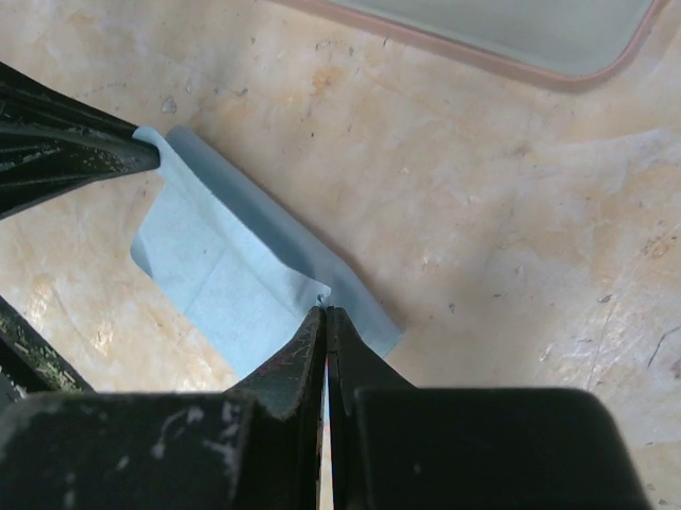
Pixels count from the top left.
depth from camera for the surface at (232,114)
Measure in centimetres. Tell me briefly. -> Depth: 19.0 cm.
camera to the surface at (113,40) distance pls
Measure in centimetres. Tell me briefly. -> Looks like 21.5 cm.
Give the depth of the surface at (194,41) relative to the camera. Measure in centimetres. Tell me briefly. -> It's 19.6 cm away.
Find the real distance, not the image one, between the surface at (194,41) and the surface at (232,114). Measure in centimetres. Tell me briefly. -> Just about 4.2 cm.
Tell me the distance from the viewpoint to the surface at (89,44). Measure in centimetres. Tell me briefly. -> Its depth is about 22.2 cm.
Quick sanity check: the surface at (416,336) more than 10 cm out from the camera? -> yes
What is the depth value of the surface at (205,82)? Measure in centimetres. Tell me briefly. -> Roughly 19.4 cm from the viewpoint.
